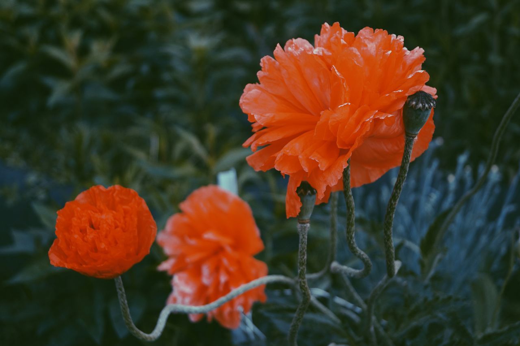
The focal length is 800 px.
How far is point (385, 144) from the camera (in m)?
0.459
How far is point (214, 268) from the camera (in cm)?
62.6
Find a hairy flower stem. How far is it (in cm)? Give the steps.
Location: (187, 308)
Edge pixels: (124, 319), (293, 280)
Span in the image = sqrt((293 - 124)^2 + (319 - 280)^2) = 173 px
Real span ≈ 10.5 cm
Distance = focal length * real span / span in the image = 800 * 10.5 / 173 = 48.6 cm
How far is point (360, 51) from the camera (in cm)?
43.6
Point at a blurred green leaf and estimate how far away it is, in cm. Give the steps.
Location: (484, 302)
Edge pixels: (484, 273), (484, 331)
Span in the image = 331 - 273 = 58 px
Real span ≈ 5.0 cm
Distance = focal length * real span / span in the image = 800 * 5.0 / 58 = 69.0 cm
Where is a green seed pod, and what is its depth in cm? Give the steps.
Location: (417, 112)
Edge pixels: (408, 135), (425, 92)
Span in the image = sqrt((425 - 408)^2 + (135 - 92)^2) = 46 px
Real span ≈ 2.5 cm
Distance = focal length * real span / span in the image = 800 * 2.5 / 46 = 43.5 cm
